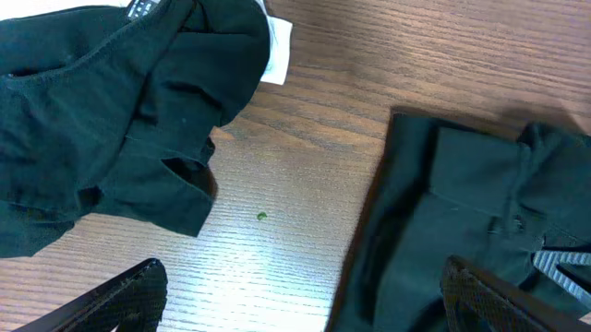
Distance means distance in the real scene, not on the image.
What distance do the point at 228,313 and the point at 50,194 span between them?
6.39 inches

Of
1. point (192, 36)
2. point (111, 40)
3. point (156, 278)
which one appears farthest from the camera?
point (192, 36)

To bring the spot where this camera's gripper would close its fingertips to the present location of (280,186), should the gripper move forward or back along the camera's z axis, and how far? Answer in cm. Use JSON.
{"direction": "forward", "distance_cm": 16.4}

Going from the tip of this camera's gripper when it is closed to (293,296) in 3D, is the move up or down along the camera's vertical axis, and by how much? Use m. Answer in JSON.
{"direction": "down", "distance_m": 0.080}

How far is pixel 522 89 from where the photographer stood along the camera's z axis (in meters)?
0.278

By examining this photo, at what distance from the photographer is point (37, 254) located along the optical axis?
0.800ft

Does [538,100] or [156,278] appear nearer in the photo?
[156,278]

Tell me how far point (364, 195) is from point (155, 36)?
0.203 m

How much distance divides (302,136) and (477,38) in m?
0.188

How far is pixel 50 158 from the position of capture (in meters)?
0.199

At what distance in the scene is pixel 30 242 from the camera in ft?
0.672

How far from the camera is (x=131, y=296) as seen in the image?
7.8 cm

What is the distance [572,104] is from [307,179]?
0.863 ft

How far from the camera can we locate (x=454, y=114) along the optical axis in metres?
0.273

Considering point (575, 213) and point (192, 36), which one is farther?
point (575, 213)

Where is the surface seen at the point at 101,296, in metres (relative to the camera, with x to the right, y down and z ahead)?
(-0.045, 0.030, 0.068)

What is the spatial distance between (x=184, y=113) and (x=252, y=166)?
0.231ft

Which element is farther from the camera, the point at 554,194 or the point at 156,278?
the point at 554,194

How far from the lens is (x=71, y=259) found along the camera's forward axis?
246 millimetres

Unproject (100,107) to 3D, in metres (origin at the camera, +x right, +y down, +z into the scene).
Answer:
(-0.131, -0.039, 0.197)

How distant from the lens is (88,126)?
7.79 inches

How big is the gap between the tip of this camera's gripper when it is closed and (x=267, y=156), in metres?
0.171

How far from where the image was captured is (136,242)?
25.0cm

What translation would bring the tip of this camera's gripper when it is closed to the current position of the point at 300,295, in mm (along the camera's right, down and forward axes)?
(3, 79, 166)

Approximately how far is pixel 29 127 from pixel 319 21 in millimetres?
229

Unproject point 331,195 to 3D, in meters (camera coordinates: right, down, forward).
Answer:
(0.030, 0.025, 0.263)

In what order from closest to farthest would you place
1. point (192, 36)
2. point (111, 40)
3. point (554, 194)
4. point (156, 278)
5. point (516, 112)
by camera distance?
point (156, 278) → point (111, 40) → point (192, 36) → point (554, 194) → point (516, 112)
